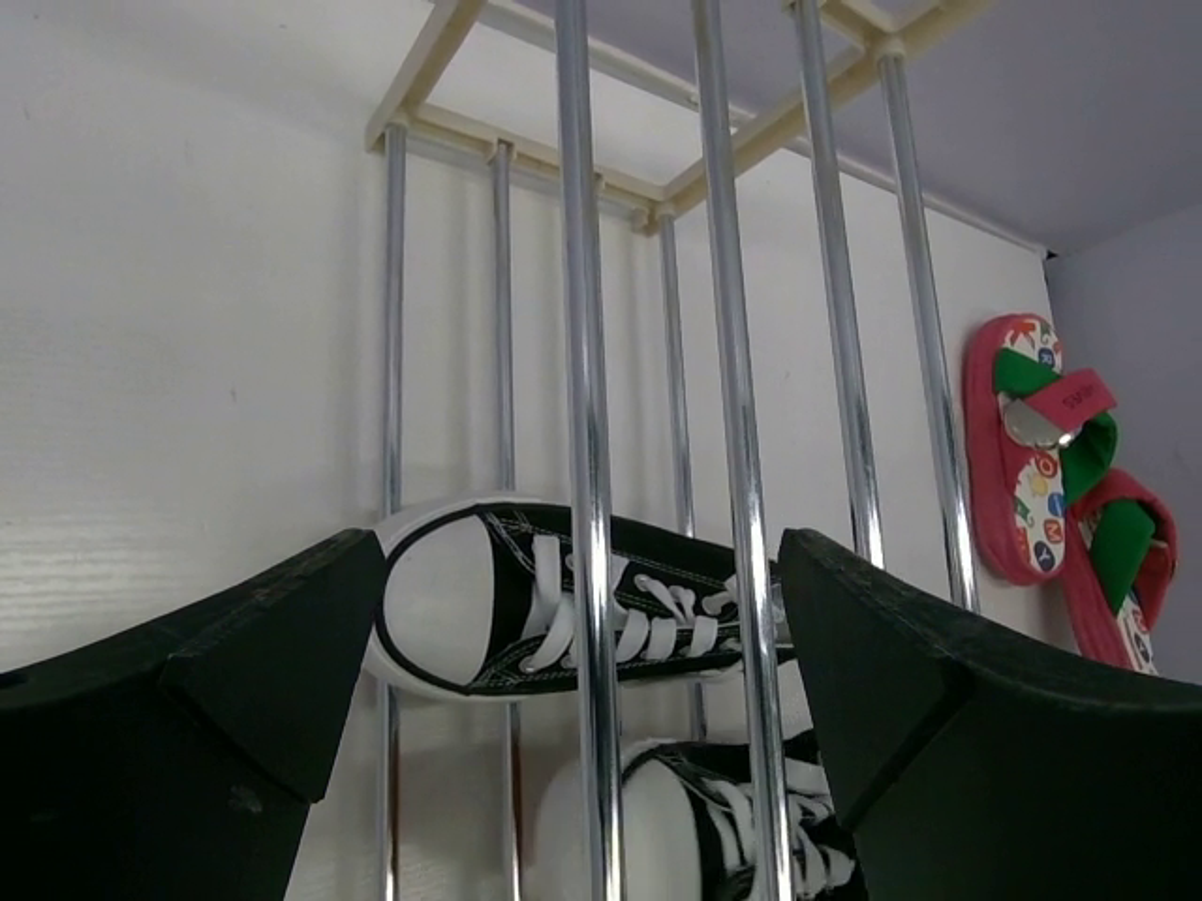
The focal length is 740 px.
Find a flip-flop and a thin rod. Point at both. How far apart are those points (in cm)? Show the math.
Flip-flop: at (1041, 430), depth ~ 60.5 cm
Thin rod: at (748, 552), depth ~ 21.0 cm
Gap in the image plane ~ 32.5 cm
Depth gap = 60.5 - 21.0 = 39.5 cm
Straight-line distance = sqrt(gap in the image plane**2 + depth gap**2) = sqrt(32.5**2 + 39.5**2) = 51.2 cm
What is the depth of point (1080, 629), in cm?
63.3
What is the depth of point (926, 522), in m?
0.598
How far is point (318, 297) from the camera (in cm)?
35.0
